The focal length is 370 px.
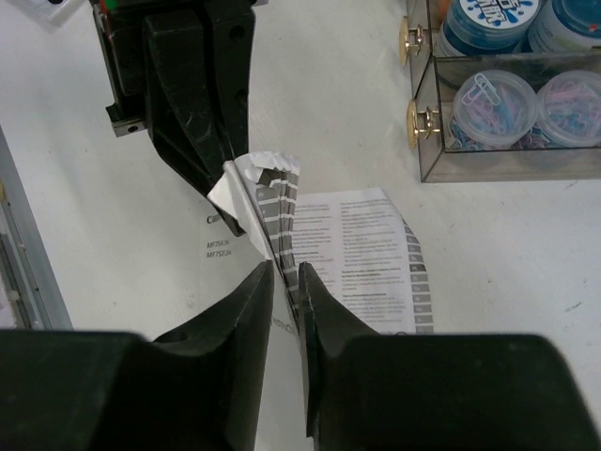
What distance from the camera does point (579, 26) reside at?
0.270 m

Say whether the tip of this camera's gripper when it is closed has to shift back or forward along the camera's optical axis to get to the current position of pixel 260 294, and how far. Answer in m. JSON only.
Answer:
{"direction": "back", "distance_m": 0.028}

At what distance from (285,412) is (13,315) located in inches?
9.90

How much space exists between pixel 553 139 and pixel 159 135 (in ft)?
0.905

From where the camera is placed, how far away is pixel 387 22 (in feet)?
1.202

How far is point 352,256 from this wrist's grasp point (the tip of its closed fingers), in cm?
16.9

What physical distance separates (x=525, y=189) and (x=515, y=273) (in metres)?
0.075

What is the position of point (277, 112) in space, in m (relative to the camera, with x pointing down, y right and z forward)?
(-0.113, -0.022, 0.350)

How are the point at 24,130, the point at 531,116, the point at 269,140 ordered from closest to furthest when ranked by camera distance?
the point at 531,116
the point at 269,140
the point at 24,130

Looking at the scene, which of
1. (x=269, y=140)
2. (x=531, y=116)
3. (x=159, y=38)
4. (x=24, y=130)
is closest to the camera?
(x=159, y=38)

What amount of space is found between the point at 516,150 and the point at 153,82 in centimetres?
24.1

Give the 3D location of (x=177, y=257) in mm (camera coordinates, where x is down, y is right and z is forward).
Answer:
(24, -109, 322)

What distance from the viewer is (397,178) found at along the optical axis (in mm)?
324

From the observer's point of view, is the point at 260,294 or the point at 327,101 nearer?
the point at 260,294

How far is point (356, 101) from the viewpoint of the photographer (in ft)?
1.137

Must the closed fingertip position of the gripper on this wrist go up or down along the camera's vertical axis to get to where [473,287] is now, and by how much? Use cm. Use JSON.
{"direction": "down", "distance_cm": 2.9}

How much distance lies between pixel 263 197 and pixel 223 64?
0.068 m

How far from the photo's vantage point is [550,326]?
0.931 feet

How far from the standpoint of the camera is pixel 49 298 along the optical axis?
0.324m

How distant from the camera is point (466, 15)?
0.910ft

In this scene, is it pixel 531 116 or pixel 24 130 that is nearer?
pixel 531 116

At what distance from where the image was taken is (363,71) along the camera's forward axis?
35.4 cm

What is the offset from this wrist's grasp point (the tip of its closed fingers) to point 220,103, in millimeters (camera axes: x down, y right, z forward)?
(-80, -34, 35)

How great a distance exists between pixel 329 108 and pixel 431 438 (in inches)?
13.56

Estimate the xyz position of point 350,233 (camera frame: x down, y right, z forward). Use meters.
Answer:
(0.002, 0.043, 0.315)

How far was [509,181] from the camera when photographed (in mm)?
315

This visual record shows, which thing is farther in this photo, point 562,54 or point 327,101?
point 327,101
